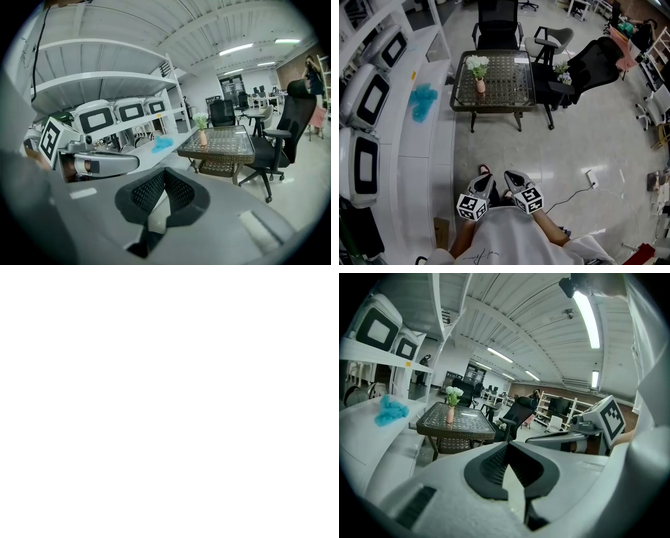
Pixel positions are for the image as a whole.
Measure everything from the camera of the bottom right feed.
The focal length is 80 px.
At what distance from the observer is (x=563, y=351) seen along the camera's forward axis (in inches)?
71.06

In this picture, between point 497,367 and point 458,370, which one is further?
point 497,367

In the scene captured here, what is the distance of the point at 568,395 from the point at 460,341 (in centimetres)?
647.8

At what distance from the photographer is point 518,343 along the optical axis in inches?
91.08

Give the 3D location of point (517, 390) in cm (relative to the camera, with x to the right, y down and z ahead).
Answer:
(79.9, -98.9, 546.0)

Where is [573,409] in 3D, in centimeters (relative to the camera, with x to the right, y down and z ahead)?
(324.4, 25.5, 305.5)

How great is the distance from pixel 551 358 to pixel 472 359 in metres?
4.671

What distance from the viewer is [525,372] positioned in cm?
447.0

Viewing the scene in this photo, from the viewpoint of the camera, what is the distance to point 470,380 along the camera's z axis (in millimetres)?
4884

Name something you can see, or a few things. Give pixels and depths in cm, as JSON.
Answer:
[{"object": "vase", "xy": [451, 415], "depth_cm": 53.5}]

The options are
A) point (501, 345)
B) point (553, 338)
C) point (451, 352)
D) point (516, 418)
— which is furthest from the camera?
point (451, 352)

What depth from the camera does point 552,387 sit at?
4.520 metres

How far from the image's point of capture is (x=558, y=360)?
2346 mm

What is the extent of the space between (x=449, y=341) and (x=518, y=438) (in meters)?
5.455

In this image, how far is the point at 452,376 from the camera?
372.7 cm

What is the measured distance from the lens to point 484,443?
1200mm

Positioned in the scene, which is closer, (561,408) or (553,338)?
(553,338)

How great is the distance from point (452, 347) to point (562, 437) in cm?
522.2
